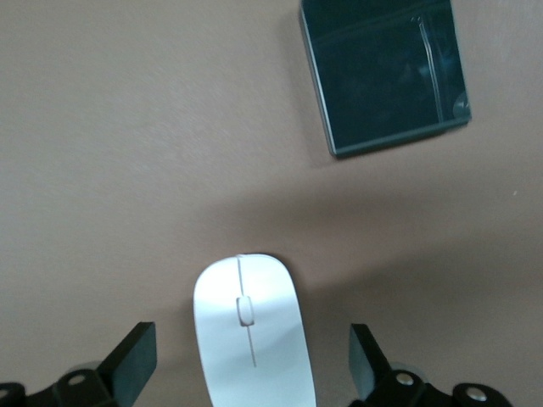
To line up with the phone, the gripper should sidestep right.
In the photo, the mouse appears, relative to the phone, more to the left.
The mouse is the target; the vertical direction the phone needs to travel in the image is down.
